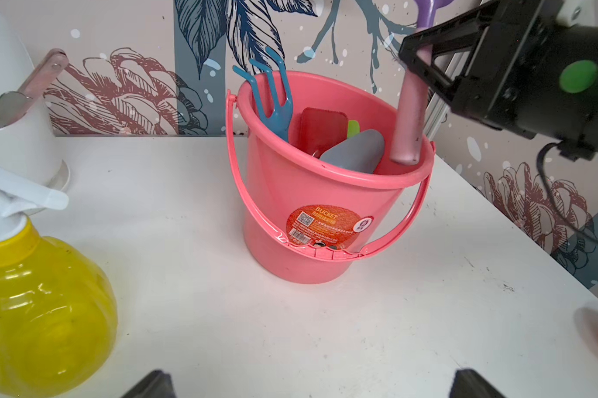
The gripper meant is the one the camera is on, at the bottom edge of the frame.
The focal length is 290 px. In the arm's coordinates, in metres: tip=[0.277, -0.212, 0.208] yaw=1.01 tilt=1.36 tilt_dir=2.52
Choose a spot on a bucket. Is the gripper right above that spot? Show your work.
Bucket: at (299, 195)
Going straight down, the gripper lands: below the image
Error right in the image: about 0.002 m
Error up in the image: about 0.166 m
Image right, in the arm's axes = (cos(yaw), sin(yaw)) = (cos(1.01), sin(1.01)) = (0.532, 0.847)
Image up, in the arm's axes = (-sin(yaw), cos(yaw)) = (-0.847, 0.532)
Move = error right * image right + error up * image up = 0.002 * (0.532, 0.847) + 0.166 * (-0.847, 0.532) = (-0.140, 0.090) m
Target = tip + move = (0.277, -0.212) + (-0.140, 0.090) = (0.137, -0.122) m
Distance to move = sqrt((-0.140)^2 + 0.090^2) = 0.166 m
Lined up (within 0.02 m)? 0.166 >= 0.02, so no
